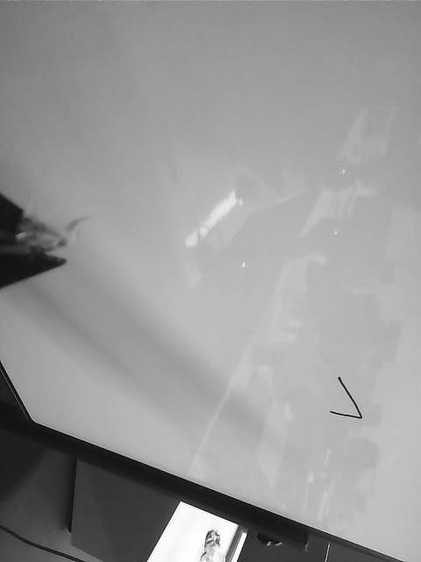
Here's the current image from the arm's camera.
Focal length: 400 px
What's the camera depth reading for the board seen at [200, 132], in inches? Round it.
11 inches

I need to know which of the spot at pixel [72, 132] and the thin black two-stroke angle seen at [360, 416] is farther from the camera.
the thin black two-stroke angle seen at [360, 416]

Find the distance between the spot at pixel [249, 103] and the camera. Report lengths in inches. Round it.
10 inches

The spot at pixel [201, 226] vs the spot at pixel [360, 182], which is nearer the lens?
the spot at pixel [360, 182]

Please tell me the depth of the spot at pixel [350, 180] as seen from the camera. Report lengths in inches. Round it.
10 inches

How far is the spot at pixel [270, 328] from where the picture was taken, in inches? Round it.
14 inches

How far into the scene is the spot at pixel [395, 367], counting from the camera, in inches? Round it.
13 inches

